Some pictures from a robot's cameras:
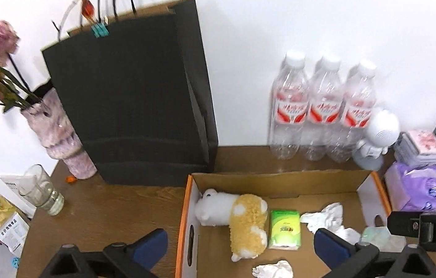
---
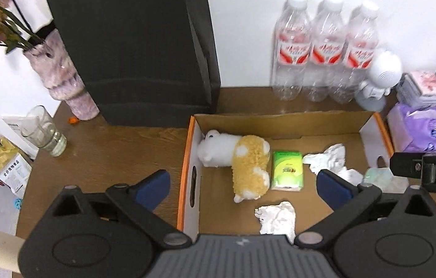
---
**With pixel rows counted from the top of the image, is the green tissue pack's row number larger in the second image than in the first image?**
no

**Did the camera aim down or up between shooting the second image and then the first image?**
up

